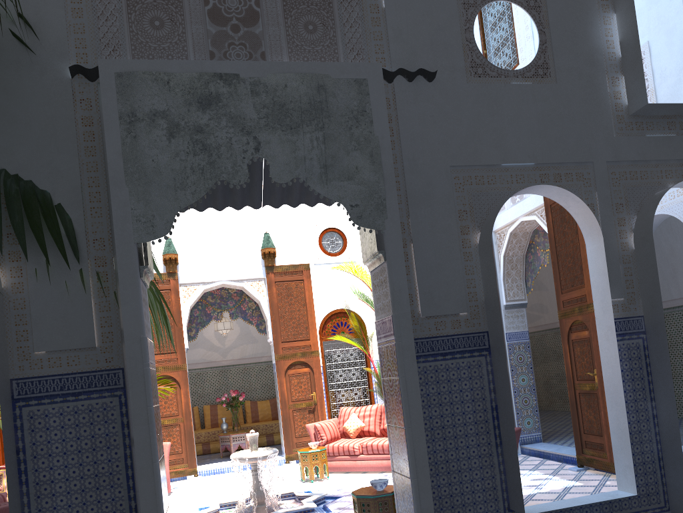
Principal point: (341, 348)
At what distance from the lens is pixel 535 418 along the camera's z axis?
6.24 m

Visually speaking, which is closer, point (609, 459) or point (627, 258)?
point (627, 258)

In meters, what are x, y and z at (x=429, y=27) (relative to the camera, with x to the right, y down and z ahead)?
(0.47, -1.71, 3.11)

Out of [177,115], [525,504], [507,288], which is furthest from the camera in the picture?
[507,288]

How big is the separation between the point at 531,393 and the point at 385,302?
3.99 meters

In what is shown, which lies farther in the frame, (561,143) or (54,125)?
(561,143)

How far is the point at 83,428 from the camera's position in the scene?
8.55 feet

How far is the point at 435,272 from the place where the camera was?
302 centimetres

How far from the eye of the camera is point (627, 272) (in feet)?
10.8

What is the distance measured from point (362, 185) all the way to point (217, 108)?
71cm

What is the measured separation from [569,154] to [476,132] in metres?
0.56

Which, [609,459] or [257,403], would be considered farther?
[257,403]

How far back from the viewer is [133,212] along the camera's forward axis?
8.01 feet

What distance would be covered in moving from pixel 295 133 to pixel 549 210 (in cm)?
325

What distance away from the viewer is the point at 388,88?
304 centimetres

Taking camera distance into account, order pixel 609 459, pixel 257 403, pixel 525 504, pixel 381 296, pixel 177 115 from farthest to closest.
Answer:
pixel 257 403 → pixel 609 459 → pixel 525 504 → pixel 381 296 → pixel 177 115

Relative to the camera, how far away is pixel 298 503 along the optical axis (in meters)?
5.09

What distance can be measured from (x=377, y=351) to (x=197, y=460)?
2.94 meters

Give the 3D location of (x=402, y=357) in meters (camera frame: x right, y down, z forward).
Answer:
(0.28, 0.04, 2.66)

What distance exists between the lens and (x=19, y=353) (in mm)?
2570

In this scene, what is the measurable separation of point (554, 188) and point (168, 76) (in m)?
1.98

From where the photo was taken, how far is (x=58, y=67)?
8.80 ft

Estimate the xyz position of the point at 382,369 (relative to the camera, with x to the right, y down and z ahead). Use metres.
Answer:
(0.20, 0.10, 2.90)
